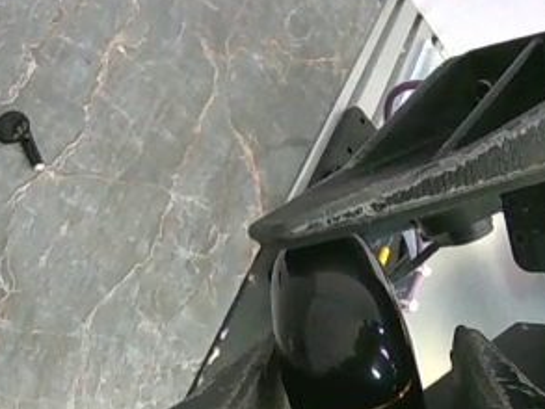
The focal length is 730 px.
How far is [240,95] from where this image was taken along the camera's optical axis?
0.54 metres

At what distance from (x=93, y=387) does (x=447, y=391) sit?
10.76 inches

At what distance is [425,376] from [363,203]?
0.50 metres

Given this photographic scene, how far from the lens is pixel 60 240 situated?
403mm

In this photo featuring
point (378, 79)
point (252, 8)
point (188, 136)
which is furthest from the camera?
point (378, 79)

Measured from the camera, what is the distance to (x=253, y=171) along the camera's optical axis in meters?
0.52

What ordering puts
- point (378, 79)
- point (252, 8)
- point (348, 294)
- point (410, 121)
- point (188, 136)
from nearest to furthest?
point (348, 294) < point (410, 121) < point (188, 136) < point (252, 8) < point (378, 79)

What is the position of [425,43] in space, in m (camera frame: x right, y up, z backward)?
(0.162, 0.170, -0.766)

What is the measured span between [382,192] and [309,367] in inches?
1.39

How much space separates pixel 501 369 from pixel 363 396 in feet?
0.08

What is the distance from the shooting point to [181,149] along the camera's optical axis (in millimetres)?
483

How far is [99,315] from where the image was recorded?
40.5 cm

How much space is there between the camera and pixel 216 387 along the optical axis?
109 mm

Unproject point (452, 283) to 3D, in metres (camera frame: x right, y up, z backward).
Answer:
(0.171, -0.075, -0.672)

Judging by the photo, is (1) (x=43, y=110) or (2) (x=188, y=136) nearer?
(1) (x=43, y=110)

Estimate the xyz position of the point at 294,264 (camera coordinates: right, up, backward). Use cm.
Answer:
(0.4, -1.1, -13.2)

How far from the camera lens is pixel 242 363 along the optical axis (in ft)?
0.40

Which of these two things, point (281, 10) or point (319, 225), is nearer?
point (319, 225)

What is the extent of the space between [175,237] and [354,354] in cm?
35.1

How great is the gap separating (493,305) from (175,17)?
42.0 cm

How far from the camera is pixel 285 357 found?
0.12 m

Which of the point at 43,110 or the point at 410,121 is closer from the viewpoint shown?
the point at 410,121

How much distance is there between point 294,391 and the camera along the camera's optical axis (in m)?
0.12
